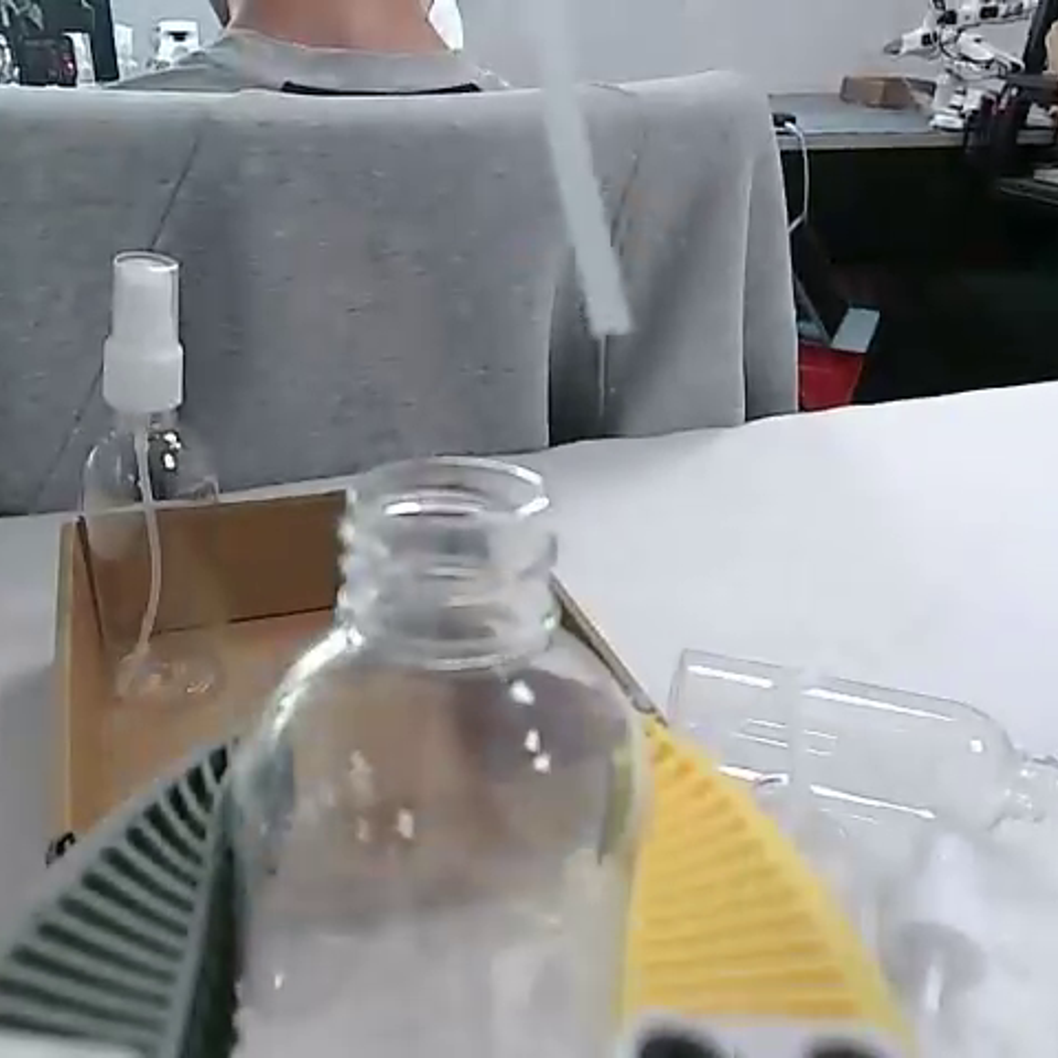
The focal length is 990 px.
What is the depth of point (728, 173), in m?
0.483
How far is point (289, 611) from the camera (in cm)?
37.7
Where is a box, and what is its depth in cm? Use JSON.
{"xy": [250, 563], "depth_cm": 36.2}
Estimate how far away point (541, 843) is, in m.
0.117
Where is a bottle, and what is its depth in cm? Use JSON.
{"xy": [439, 770], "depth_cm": 11.6}
